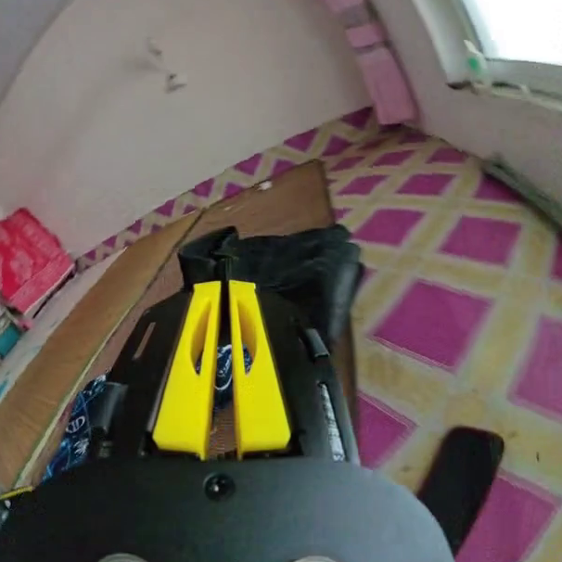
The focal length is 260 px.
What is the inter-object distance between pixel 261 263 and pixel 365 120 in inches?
65.35

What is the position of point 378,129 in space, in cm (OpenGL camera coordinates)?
(75.3, 108.1, -169.5)

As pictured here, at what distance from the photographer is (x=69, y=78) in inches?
57.69

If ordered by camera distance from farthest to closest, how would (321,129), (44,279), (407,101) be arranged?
(44,279), (321,129), (407,101)

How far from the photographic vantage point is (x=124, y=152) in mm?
2014

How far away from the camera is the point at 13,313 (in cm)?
218.2

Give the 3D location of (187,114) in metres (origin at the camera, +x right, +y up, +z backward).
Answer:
(-0.706, 1.384, -1.810)

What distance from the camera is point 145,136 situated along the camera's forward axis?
1.92 m

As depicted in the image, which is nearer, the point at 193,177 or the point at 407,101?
the point at 407,101

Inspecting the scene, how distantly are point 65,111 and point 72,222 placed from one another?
4.671ft

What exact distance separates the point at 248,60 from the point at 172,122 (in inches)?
31.94

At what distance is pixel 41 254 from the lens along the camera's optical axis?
2.50m

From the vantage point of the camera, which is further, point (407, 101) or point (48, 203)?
point (48, 203)

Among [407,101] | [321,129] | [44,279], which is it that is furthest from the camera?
[44,279]

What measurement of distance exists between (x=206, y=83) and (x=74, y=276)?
320.5 centimetres

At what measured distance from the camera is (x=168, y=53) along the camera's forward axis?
1473 millimetres

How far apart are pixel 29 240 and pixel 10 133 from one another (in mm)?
1484

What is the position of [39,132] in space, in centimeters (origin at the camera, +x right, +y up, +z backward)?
(-255.8, 171.8, -177.6)

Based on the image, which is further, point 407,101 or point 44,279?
point 44,279

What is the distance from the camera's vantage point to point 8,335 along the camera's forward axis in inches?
83.02

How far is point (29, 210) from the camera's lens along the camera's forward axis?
2432 millimetres

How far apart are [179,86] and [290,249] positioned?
1943 millimetres

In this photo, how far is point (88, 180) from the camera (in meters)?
2.20
